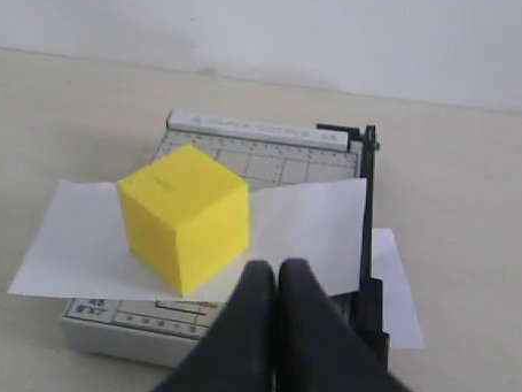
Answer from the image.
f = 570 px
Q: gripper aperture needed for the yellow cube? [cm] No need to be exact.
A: The width of the yellow cube is 9 cm.
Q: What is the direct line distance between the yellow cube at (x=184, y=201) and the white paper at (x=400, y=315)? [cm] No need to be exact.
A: The distance separating the yellow cube at (x=184, y=201) and the white paper at (x=400, y=315) is roughly 18 cm.
